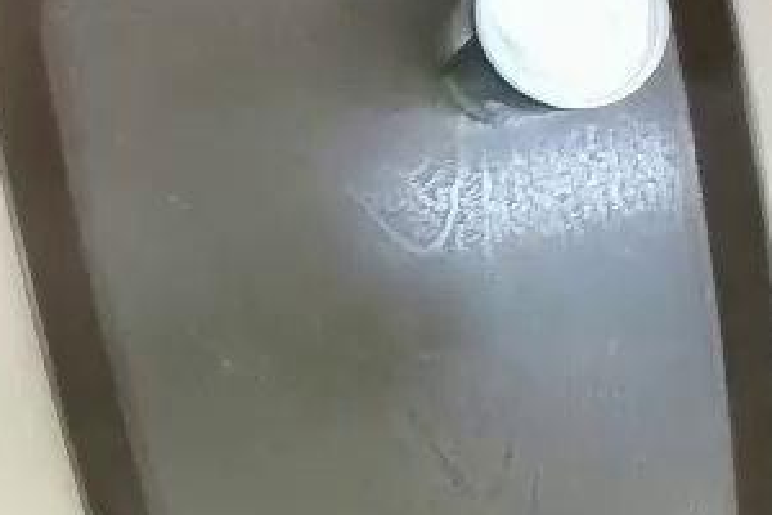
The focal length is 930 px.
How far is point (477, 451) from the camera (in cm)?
37.6
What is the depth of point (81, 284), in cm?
35.8
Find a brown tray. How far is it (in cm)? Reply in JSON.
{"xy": [410, 369], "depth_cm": 37.1}
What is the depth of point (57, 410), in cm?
34.7
